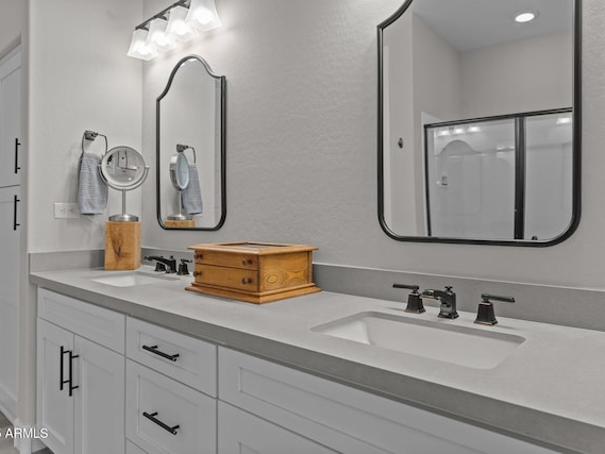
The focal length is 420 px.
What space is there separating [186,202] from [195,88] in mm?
596

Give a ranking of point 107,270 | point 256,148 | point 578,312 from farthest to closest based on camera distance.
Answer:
1. point 107,270
2. point 256,148
3. point 578,312

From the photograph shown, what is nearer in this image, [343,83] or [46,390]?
[343,83]

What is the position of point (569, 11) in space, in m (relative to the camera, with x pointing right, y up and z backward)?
(0.70, 0.57, -1.08)

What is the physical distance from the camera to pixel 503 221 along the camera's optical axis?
119cm

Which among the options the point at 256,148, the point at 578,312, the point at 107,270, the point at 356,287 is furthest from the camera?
the point at 107,270

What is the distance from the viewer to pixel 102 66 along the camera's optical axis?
7.88 ft

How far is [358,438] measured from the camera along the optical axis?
2.62ft

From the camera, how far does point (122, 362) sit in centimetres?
148

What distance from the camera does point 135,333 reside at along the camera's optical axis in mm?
1413

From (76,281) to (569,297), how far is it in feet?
6.07

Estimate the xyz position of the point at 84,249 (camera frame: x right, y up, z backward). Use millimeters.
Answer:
(-1197, -123, -2333)

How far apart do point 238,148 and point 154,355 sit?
1.02 metres

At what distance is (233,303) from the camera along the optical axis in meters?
1.38

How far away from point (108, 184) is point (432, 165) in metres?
1.78

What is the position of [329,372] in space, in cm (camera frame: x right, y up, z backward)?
(5, -29, -85)

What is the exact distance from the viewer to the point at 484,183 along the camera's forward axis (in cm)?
123

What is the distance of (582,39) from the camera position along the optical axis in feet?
3.49

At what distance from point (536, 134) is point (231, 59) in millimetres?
1436

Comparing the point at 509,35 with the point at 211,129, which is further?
the point at 211,129

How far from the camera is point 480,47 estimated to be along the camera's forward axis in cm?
124

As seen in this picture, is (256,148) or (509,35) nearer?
(509,35)

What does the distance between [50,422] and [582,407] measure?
2185mm
